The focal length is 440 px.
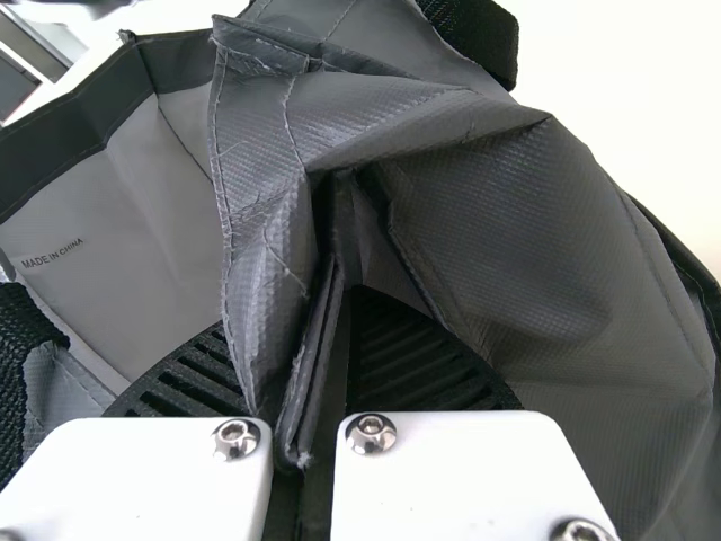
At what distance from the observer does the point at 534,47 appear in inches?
17.19

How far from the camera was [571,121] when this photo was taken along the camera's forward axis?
1.595ft

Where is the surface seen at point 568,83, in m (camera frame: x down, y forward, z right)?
(-0.189, 0.447, 0.211)

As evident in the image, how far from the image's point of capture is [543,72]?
456 mm

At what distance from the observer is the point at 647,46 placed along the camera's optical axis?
362 mm

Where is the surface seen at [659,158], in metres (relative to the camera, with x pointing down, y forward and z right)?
(-0.111, 0.436, 0.297)

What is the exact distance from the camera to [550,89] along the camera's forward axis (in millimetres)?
468

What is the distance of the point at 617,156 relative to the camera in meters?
0.469

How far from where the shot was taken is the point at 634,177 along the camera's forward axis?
0.441m

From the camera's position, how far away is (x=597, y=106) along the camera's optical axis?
44.5cm

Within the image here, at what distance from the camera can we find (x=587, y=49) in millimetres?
399

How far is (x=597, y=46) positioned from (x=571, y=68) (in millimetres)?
37

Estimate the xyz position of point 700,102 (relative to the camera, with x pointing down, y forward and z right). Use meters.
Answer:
(-0.142, 0.370, 0.287)
